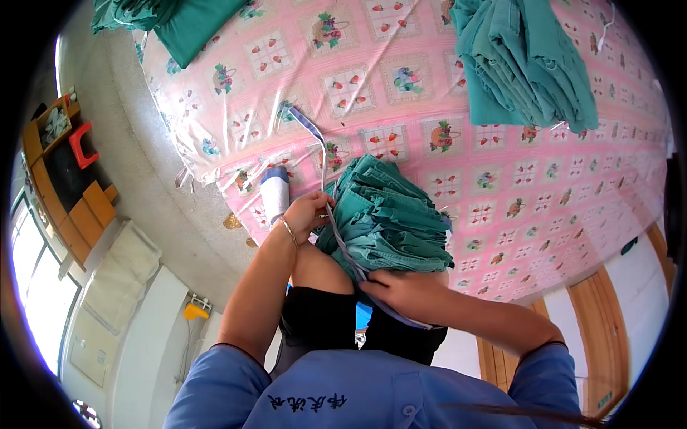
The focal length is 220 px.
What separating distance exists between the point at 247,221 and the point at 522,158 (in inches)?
38.09

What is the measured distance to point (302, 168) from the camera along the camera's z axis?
0.60 m

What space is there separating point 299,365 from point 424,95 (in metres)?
0.54

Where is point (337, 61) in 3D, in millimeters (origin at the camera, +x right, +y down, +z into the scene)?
(-22, -323, 403)

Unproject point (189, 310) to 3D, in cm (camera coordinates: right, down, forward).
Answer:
(-214.2, 137.7, 216.1)

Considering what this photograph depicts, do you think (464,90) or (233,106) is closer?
(464,90)

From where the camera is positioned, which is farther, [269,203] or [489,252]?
[489,252]

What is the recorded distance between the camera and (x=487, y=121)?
16.75 inches

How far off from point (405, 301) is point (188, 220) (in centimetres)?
152.9

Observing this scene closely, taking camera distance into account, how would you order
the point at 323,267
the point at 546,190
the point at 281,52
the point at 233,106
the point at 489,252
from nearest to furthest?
the point at 323,267, the point at 281,52, the point at 233,106, the point at 546,190, the point at 489,252

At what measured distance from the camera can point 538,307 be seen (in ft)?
5.68

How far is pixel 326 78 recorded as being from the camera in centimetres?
43.0

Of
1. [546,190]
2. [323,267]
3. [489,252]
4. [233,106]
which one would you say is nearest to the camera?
[323,267]

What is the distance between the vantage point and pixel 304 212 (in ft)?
1.22

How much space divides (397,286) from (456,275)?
0.77m

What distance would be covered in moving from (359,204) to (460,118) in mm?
355

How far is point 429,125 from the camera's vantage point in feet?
1.58

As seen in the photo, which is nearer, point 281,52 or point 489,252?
point 281,52

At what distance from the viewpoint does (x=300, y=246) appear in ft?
1.26

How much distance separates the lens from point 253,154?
0.57 meters

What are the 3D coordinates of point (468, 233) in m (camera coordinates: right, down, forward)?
(0.444, 0.091, 0.716)

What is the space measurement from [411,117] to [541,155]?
0.47 m

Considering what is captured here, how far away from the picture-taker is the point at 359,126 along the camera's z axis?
1.649 ft
